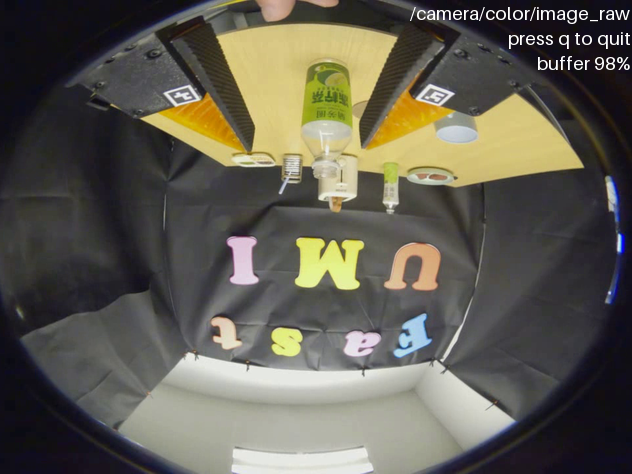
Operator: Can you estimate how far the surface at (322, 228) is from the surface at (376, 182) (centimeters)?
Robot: About 37 centimetres.
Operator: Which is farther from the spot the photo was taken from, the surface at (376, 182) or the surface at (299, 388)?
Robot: The surface at (299, 388).
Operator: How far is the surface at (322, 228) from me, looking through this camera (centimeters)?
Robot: About 101 centimetres.
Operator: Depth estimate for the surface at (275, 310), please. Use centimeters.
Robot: About 107 centimetres.
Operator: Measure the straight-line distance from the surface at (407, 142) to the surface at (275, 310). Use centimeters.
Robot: About 106 centimetres.
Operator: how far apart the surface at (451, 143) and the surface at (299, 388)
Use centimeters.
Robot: About 191 centimetres.
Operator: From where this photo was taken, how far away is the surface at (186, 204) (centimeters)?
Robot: About 89 centimetres.
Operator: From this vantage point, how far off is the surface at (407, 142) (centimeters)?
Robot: About 50 centimetres.
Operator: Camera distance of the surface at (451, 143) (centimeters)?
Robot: About 43 centimetres.
